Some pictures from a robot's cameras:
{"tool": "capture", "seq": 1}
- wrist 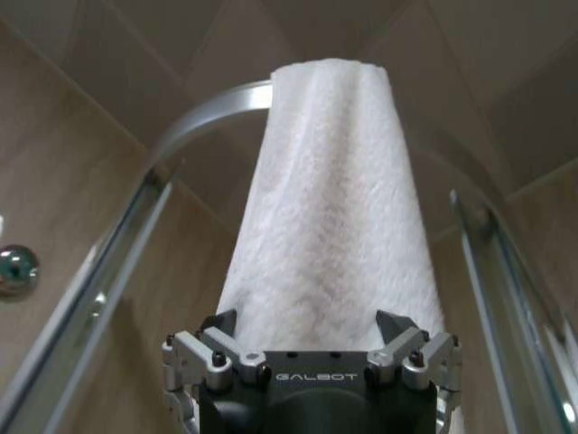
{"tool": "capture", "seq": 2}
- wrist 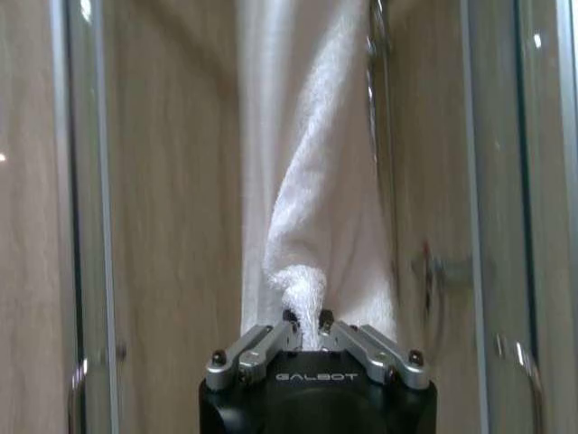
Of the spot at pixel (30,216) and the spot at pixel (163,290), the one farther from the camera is the spot at pixel (163,290).
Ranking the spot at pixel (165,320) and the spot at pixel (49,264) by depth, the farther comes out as the spot at pixel (165,320).
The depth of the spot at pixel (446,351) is 71.7cm.
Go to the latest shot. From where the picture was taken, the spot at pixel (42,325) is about 54.1cm away.
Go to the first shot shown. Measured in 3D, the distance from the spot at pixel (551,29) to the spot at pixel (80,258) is 124.0cm.
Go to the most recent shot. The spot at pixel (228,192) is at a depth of 79.0cm.
